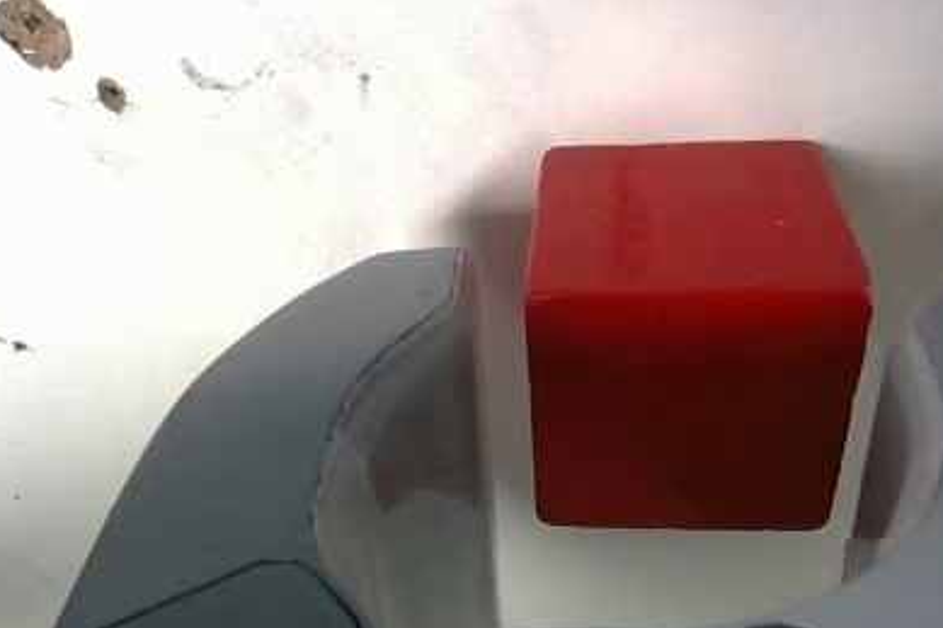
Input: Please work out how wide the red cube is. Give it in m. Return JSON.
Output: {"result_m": 0.039}
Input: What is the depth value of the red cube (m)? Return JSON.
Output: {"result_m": 0.111}
